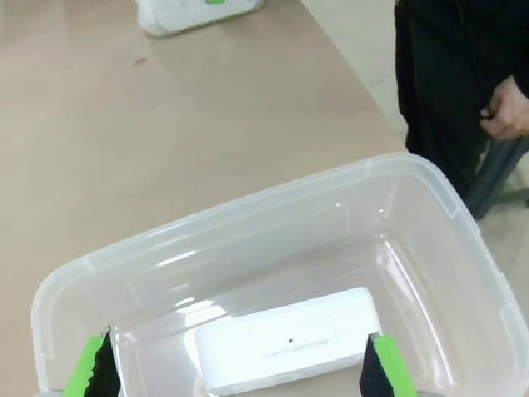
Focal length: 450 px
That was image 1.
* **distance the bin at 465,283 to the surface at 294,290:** 15.0 centimeters.
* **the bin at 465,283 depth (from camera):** 32.5 centimeters.
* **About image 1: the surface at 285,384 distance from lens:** 35.8 centimeters.
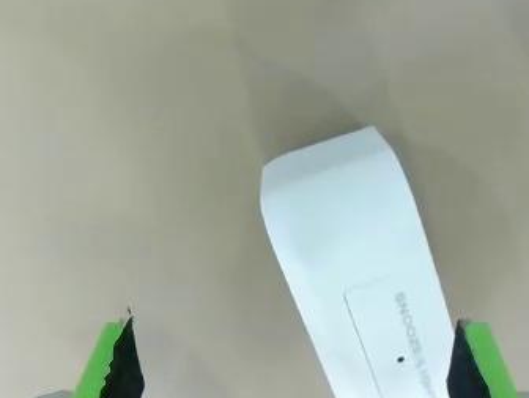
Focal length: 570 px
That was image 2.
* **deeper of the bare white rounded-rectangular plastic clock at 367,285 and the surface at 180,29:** The surface at 180,29.
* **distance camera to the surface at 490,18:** 21.6 centimeters.
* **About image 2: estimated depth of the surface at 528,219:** 24.3 centimeters.
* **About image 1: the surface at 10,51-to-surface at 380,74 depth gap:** 112.1 centimeters.
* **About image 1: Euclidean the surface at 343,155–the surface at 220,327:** 23.7 centimeters.
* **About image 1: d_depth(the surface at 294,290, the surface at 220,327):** 8.7 centimeters.
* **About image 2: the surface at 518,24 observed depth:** 21.6 centimeters.
